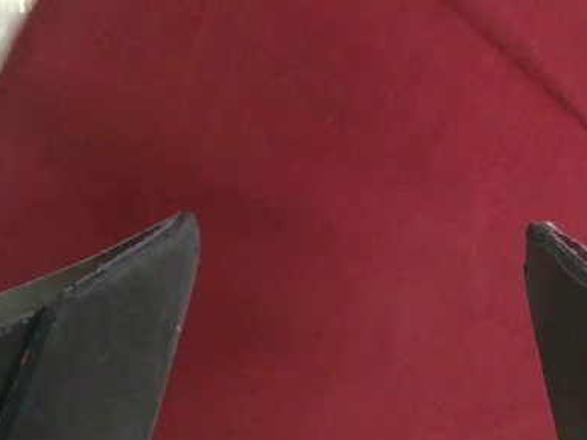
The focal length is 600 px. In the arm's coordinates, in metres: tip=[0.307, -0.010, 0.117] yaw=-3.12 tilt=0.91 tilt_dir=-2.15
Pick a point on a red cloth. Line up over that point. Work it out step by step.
Red cloth: at (365, 29)
Going straight down, the gripper lands at: (211, 168)
Offset right in the picture: about 0.070 m
Offset up in the picture: about 0.054 m
Picture right, in the arm's axes = (cos(yaw), sin(yaw)) = (cos(-3.12), sin(-3.12)) = (-1.000, -0.022)
Picture up, in the arm's axes = (-sin(yaw), cos(yaw)) = (0.022, -1.000)
Move = offset right * picture right + offset up * picture up = 0.070 * (-1.000, -0.022) + 0.054 * (0.022, -1.000) = (-0.069, -0.056) m
Goal = tip + move = (0.307, -0.010) + (-0.069, -0.056) = (0.238, -0.066) m
Distance to move = sqrt((-0.069)^2 + (-0.056)^2) = 0.089 m
Lined up before the move (within 0.02 m)? 0.089 >= 0.02, so no
